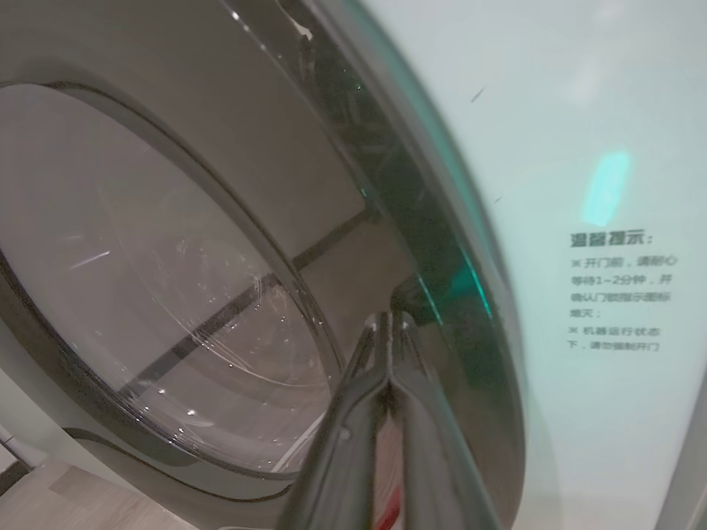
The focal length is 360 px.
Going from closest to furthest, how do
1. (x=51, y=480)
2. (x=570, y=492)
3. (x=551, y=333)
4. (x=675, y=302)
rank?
(x=675, y=302) → (x=551, y=333) → (x=570, y=492) → (x=51, y=480)

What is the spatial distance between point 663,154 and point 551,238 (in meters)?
0.040

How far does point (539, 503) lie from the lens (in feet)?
0.640

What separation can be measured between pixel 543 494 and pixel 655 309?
0.139 m

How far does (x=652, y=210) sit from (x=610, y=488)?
0.158 meters

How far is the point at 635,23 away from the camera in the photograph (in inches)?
3.58

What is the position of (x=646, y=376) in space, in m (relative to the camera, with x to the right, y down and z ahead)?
(0.120, 0.046, 0.133)

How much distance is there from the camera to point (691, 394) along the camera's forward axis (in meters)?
0.131

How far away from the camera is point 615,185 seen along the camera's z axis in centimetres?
10.9

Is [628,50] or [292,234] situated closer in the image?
[628,50]

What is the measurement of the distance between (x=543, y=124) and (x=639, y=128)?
2.7 centimetres

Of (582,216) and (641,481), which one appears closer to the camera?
(582,216)

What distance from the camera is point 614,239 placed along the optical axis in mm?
115

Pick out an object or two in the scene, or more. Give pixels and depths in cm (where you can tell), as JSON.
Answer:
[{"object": "printed notice", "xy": [616, 294], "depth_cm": 12.3}, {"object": "washing machine door", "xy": [136, 294]}]

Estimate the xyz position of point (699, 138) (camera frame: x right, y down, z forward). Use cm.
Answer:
(9.9, -3.7, 9.5)

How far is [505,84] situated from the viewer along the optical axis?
11.0cm

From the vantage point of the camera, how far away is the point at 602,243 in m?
0.118

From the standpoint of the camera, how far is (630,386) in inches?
5.43
